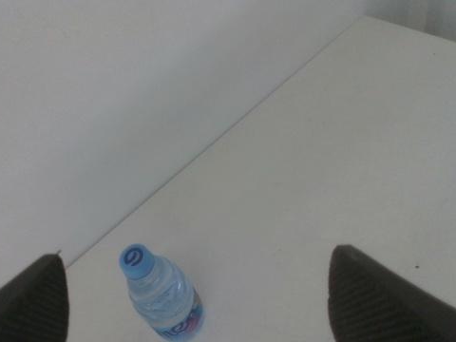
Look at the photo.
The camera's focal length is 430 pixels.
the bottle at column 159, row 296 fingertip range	33.3 centimetres
